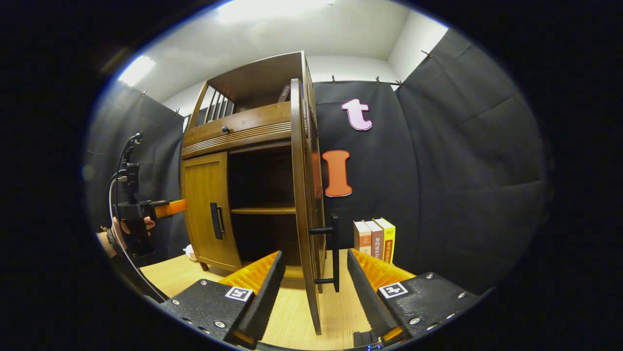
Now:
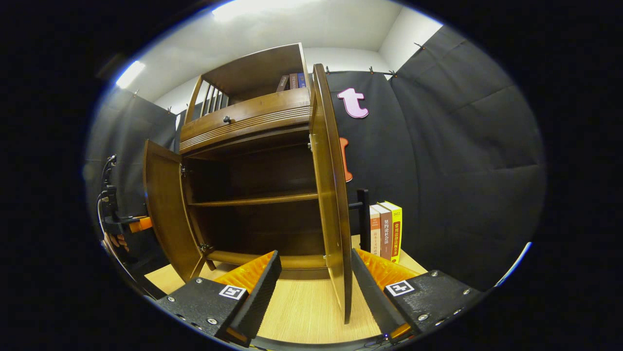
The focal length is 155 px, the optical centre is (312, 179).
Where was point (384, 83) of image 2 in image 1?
[390, 94]
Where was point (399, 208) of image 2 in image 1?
[392, 227]
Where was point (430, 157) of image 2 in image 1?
[433, 172]
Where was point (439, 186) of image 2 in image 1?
[440, 203]
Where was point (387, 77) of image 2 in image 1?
[394, 87]
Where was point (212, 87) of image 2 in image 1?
[218, 93]
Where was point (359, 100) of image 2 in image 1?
[363, 112]
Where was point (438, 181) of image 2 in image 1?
[440, 197]
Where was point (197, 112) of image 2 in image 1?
[201, 117]
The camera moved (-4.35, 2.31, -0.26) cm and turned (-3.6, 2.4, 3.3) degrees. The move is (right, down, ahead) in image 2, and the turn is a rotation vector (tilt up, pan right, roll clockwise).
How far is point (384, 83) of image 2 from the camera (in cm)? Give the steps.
Same point in image 1: (390, 94)
Lens distortion: too large to triangulate
Depth by eye: about 94.7 cm
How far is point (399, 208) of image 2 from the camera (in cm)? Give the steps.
Same point in image 1: (392, 227)
Lens distortion: too large to triangulate
Depth by eye: about 47.1 cm
